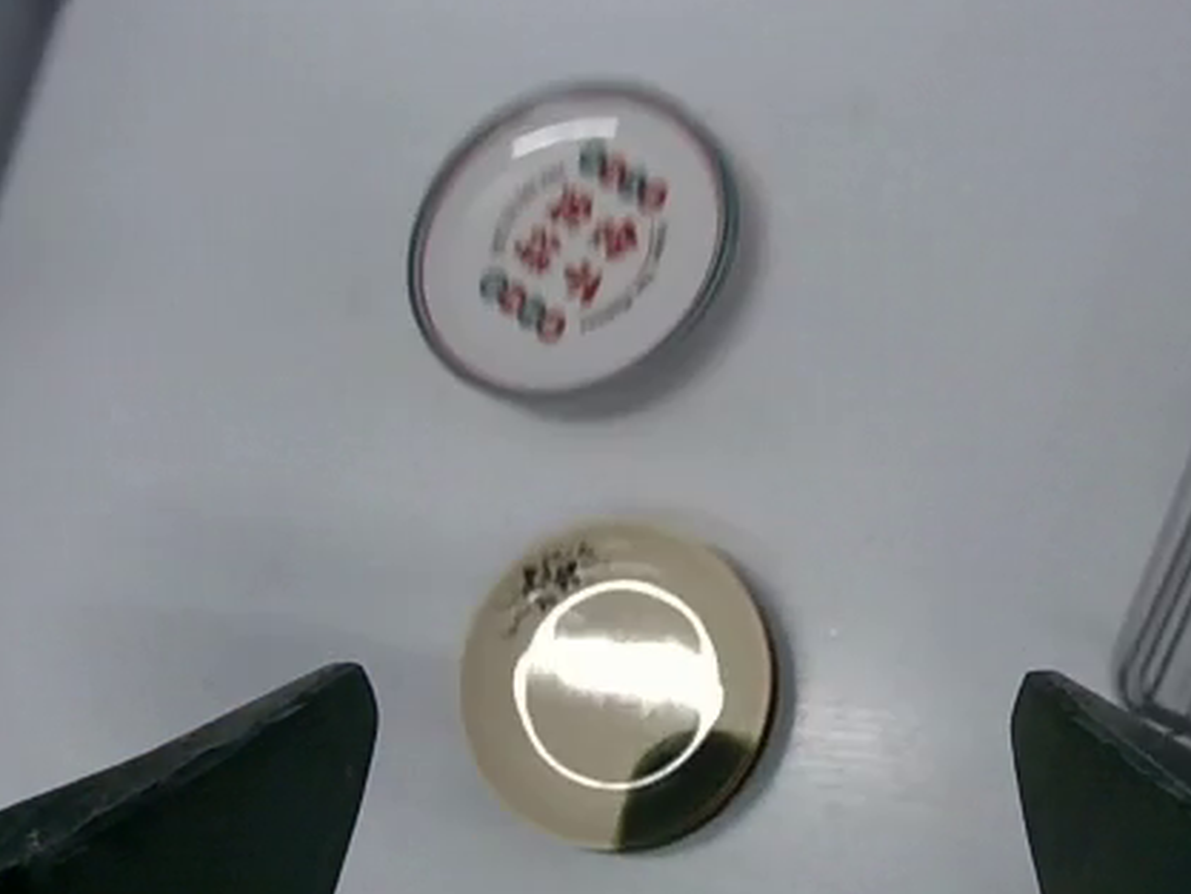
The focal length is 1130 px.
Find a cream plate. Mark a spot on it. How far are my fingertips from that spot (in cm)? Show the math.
Where the fingertips would meet: pixel (686, 696), depth ≈ 14.9 cm
Cream plate: pixel (575, 232), depth ≈ 58.7 cm
Forward = object depth - fingertip depth = 58.7 - 14.9 = 43.8 cm
Right of the fingertips ≈ -7.6 cm
Down from the fingertips ≈ -18.6 cm
Total distance = sqrt(forward^2 + right^2 + down^2) = sqrt(43.8^2 + (-7.6)^2 + (-18.6)^2) = 48.2 cm
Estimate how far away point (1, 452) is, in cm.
68.8
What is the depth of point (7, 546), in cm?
66.8
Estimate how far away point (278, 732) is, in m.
0.120
